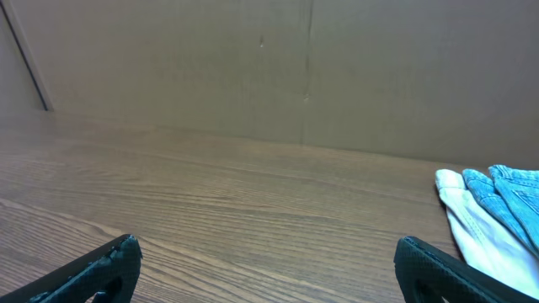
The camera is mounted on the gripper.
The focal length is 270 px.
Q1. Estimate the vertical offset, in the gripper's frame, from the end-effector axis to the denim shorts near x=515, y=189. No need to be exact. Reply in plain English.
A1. You'd move 125 mm down.

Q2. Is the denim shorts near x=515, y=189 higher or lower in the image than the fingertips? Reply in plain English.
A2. In the image, the denim shorts near x=515, y=189 appears higher than the fingertips.

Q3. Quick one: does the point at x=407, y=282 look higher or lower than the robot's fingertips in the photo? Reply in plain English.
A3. In the photo, the point at x=407, y=282 appears lower than the robot's fingertips.

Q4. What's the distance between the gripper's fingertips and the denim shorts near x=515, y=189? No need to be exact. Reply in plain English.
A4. 421 mm in a straight line.

